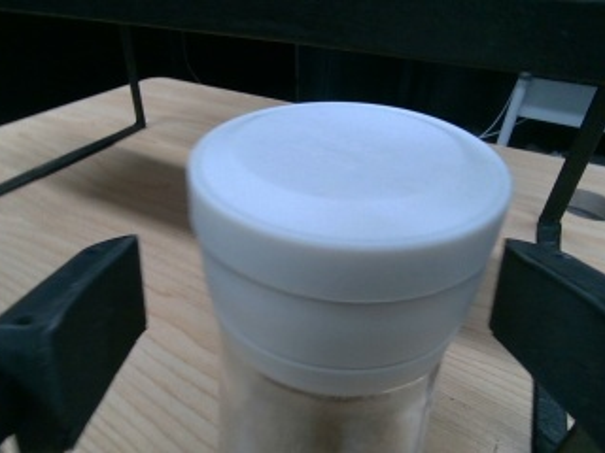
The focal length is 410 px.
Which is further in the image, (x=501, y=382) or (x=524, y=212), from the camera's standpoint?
(x=524, y=212)

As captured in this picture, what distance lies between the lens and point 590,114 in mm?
212

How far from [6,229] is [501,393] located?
9.59 inches

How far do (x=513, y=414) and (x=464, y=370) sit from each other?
0.066 feet

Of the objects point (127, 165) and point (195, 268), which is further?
point (127, 165)

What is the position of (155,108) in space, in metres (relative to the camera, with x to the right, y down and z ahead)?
(-0.129, -0.104, 0.354)

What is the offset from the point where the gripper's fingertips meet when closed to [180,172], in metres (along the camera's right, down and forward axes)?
(-0.083, -0.042, 0.153)

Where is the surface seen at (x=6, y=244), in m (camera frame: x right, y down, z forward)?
(-0.151, 0.009, 0.201)

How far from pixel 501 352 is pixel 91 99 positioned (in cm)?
37.6

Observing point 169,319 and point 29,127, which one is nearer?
point 169,319

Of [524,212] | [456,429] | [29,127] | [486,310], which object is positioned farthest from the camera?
[29,127]

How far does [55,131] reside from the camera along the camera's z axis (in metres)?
0.309

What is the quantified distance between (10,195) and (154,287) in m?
0.130

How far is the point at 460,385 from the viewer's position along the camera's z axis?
151mm

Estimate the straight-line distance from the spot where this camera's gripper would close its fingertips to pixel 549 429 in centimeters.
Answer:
10.2

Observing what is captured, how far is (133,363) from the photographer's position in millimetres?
150

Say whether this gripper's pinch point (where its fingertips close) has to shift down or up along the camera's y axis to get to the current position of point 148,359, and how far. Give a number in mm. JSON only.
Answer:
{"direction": "down", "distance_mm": 44}

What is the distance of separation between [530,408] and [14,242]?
0.240 meters

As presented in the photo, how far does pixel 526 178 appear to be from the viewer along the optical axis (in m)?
0.277

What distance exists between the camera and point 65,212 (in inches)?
8.84

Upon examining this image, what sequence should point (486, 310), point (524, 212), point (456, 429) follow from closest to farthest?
point (456, 429) → point (486, 310) → point (524, 212)

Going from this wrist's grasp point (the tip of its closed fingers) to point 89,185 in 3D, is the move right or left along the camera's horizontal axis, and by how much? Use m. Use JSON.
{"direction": "left", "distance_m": 0.135}

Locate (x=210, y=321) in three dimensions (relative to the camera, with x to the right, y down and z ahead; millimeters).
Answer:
(-38, 39, 168)

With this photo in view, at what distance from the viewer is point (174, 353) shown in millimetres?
155

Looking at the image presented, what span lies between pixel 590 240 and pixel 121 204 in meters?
0.258

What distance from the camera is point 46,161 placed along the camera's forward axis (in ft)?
0.888

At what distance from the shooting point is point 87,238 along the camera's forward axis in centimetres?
20.7
